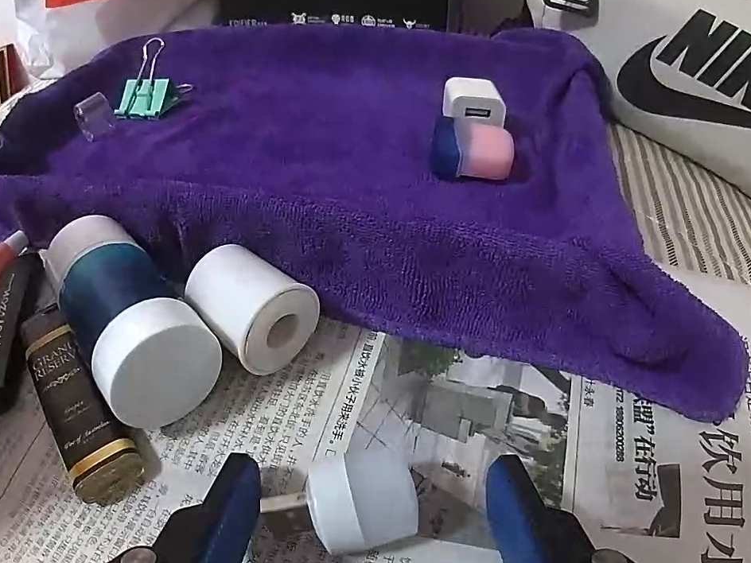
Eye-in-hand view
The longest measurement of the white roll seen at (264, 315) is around 4.1 centimeters.
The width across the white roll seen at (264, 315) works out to 2.5 centimeters.
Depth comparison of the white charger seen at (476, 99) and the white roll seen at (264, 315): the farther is the white charger.
